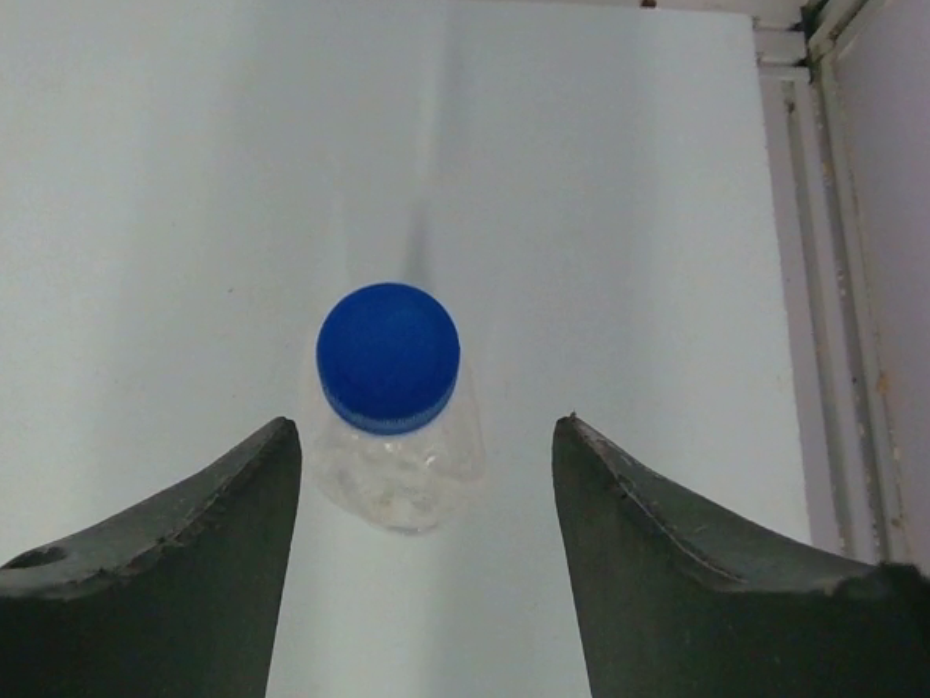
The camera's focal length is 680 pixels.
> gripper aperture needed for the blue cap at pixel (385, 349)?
It's about 2.9 centimeters across.
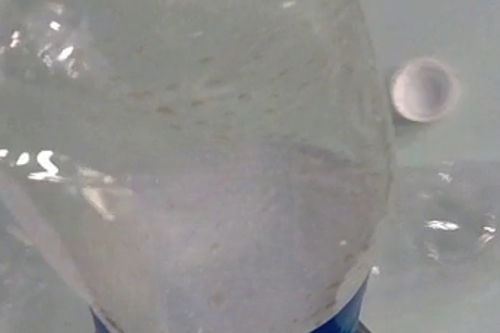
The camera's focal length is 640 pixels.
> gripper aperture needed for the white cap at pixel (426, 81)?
It's about 3.4 centimeters across.
